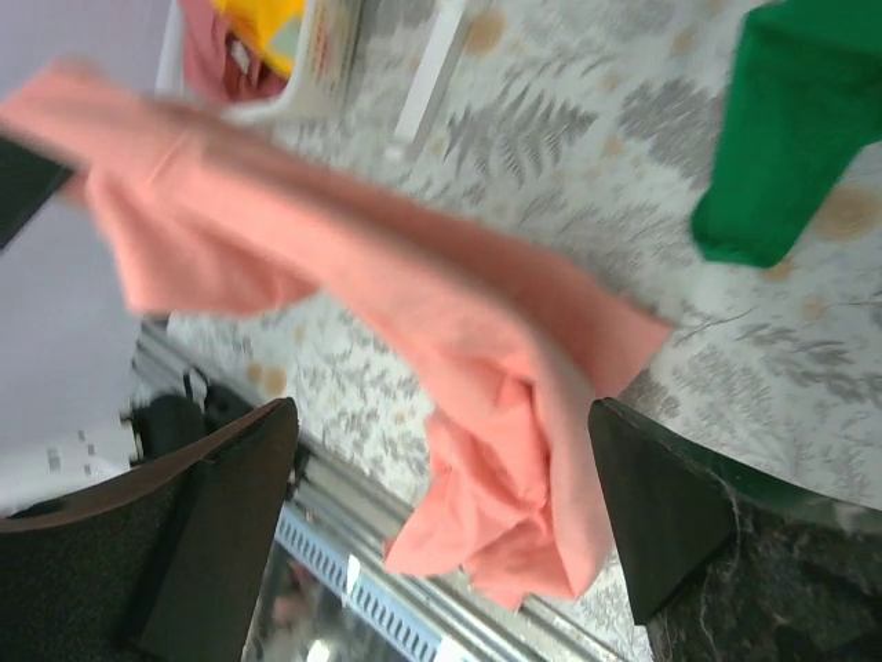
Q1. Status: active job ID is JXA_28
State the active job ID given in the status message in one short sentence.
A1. The active job ID is JXA_28.

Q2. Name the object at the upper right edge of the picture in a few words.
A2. A piece of green fabric

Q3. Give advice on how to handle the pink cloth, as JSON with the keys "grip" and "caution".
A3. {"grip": "pinch a fold of the fabric gently between the jaws", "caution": "lift slowly so the hanging fabric does not snag or drag"}

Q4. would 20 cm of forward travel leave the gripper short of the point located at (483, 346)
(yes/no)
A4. no

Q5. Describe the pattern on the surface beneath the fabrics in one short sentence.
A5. It has a pale background with a grey leafy print and scattered tan spots.

